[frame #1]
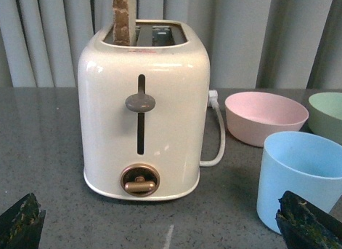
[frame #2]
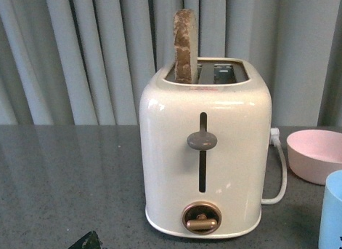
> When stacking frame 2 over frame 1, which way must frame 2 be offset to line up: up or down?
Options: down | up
up
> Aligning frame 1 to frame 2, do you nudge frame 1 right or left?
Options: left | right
right
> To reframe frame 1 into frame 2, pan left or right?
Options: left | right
left
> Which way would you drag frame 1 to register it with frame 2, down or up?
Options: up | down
down
